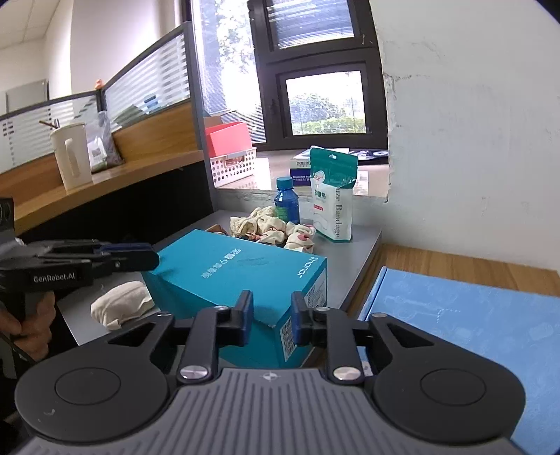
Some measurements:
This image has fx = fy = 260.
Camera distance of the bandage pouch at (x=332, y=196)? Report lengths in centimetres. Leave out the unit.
38.6
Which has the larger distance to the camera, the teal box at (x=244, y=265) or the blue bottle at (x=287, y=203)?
blue bottle
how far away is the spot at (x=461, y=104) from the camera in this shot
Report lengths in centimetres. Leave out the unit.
29.4
